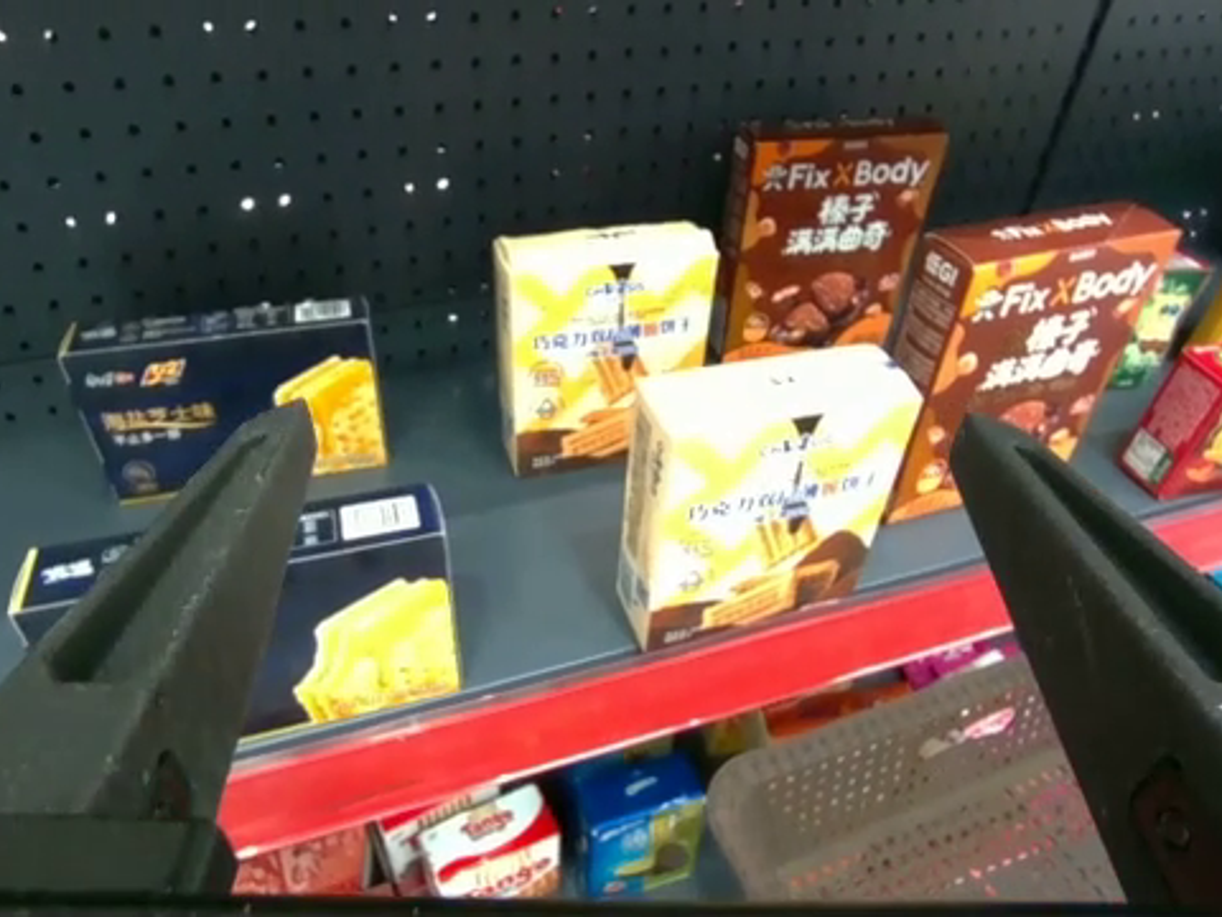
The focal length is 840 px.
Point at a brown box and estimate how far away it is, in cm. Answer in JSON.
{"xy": [1032, 284], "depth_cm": 42.5}
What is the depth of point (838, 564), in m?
0.443
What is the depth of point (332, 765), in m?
0.404
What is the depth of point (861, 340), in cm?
67.5
